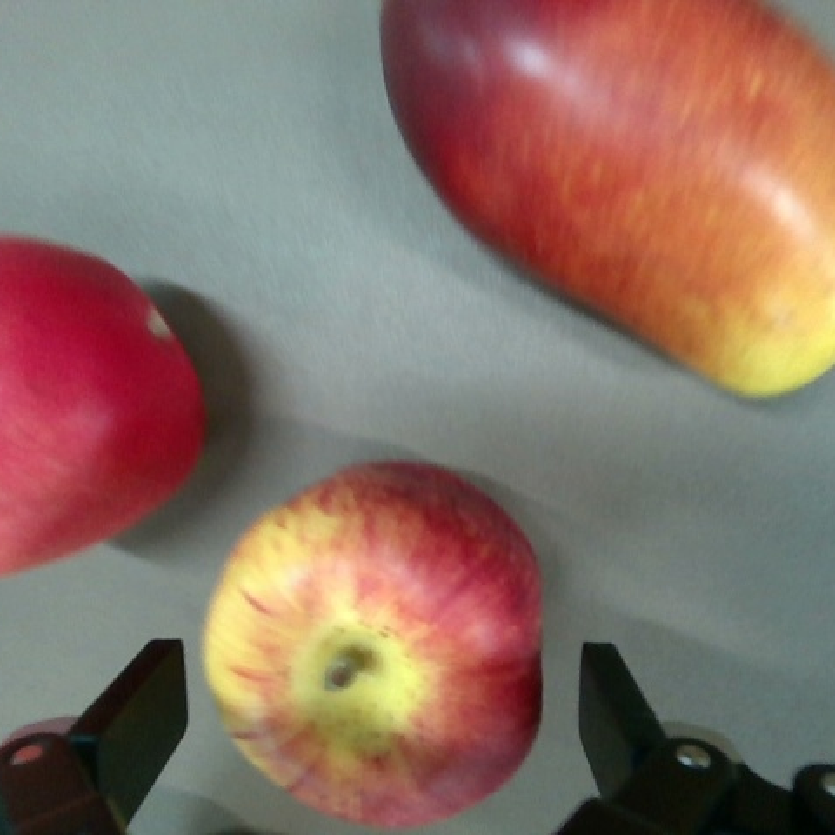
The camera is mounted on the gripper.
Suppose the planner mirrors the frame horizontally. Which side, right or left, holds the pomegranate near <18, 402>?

Right.

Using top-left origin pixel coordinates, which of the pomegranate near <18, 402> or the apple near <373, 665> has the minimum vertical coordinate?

The pomegranate.

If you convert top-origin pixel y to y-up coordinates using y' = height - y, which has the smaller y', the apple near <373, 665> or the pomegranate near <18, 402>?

The apple.

